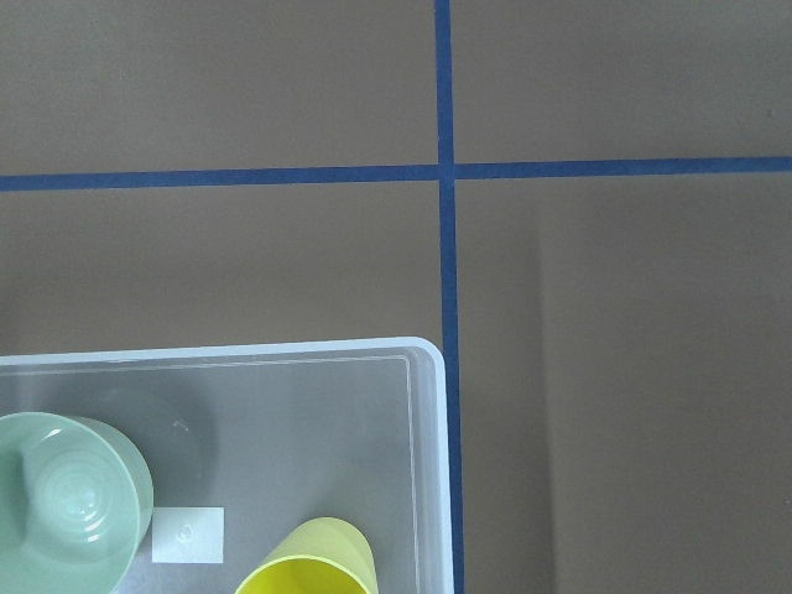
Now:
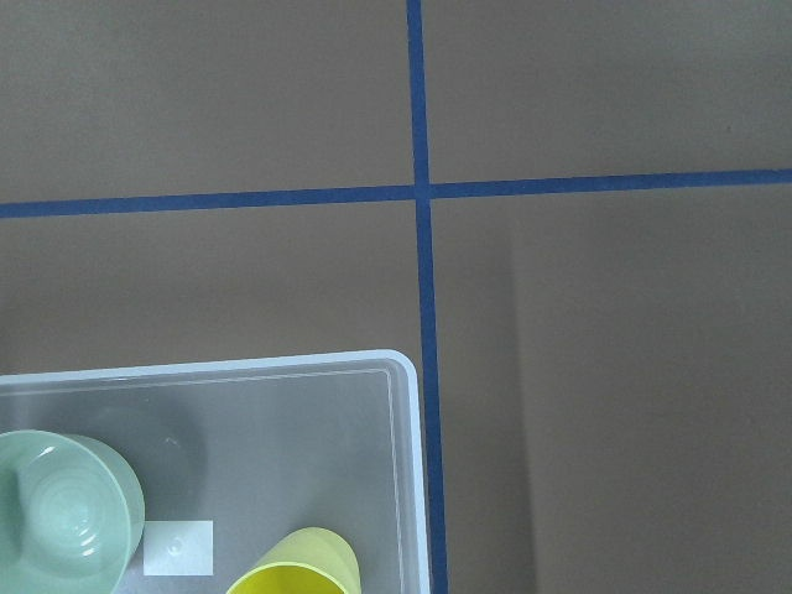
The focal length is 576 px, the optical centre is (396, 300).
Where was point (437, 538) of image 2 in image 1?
[454, 531]
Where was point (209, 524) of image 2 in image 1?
[220, 511]
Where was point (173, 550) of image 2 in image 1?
[182, 537]
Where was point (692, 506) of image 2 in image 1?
[717, 504]
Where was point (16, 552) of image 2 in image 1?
[20, 536]
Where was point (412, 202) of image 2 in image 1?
[436, 182]
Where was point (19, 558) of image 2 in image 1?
[22, 542]
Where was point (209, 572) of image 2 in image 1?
[219, 560]
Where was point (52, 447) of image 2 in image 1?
[58, 429]
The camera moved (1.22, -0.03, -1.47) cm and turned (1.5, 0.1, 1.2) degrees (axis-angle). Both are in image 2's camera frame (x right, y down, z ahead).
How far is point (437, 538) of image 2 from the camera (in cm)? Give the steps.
Same point in image 1: (454, 531)
Lens distortion: small
Corrected for the turn = (454, 531) rotated by (-1.5, -0.1, -1.2) degrees = (459, 547)
Parallax in x = 459 - 437 = 22 px
Pixels from centre = 459 - 396 = 63 px
Depth = (focal length × move right - pixels from centre × move ahead) / parallax = (576 × 1.22 - 63 × (-1.47)) / 22 = (702.72 - (-92.61)) / 22 = 795.33 / 22 = 36.2 cm
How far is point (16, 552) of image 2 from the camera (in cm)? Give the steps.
Same point in image 1: (20, 536)
Lens distortion: small
Corrected for the turn = (20, 536) rotated by (-1.5, -0.1, -1.2) degrees = (20, 562)
Parallax in y = 562 - 552 = 10 px
Pixels from centre = 562 - 300 = 262 px
Depth = (focal length × move down - pixels from centre × move ahead) / parallax = (576 × (-0.03) - 262 × (-1.47)) / 10 = (-17.28 - (-385.14)) / 10 = 367.86 / 10 = 36.8 cm
